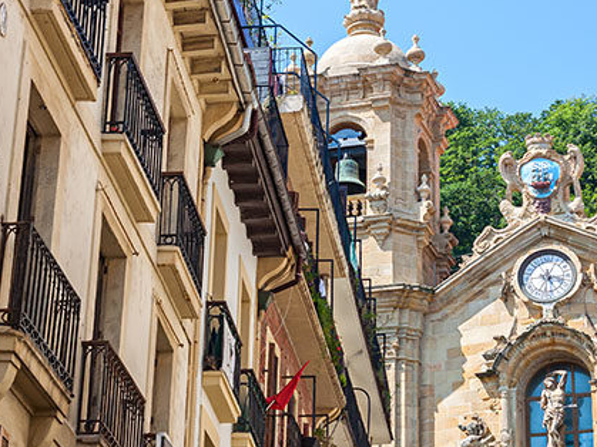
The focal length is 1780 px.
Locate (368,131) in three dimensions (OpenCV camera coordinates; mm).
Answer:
(2008, -2643, 51261)

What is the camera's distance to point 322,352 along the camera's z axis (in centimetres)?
2753

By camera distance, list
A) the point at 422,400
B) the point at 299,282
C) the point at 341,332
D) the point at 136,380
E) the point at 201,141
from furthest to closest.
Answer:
the point at 422,400, the point at 341,332, the point at 299,282, the point at 201,141, the point at 136,380

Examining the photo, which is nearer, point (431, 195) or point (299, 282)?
point (299, 282)

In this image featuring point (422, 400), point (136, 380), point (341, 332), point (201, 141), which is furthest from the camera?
point (422, 400)

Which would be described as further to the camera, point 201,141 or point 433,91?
point 433,91

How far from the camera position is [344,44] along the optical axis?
175 feet

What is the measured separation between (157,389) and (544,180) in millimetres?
32183

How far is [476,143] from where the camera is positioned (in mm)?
73468

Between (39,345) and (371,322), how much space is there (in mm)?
22455

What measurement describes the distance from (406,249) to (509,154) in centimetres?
396

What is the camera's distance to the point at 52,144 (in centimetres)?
1464

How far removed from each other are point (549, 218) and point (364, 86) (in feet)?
23.4

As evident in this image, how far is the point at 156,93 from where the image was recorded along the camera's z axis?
714 inches

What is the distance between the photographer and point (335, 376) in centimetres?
2820

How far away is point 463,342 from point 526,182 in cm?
493

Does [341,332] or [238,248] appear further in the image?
[341,332]

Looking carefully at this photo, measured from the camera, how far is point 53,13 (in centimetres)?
1395

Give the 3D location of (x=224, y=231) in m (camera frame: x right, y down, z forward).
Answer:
(-0.90, 0.09, 21.65)

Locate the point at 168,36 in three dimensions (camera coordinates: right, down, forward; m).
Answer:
(-1.36, -1.97, 18.78)

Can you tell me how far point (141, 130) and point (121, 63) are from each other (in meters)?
0.86

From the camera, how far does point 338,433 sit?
2996 cm

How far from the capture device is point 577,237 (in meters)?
47.5
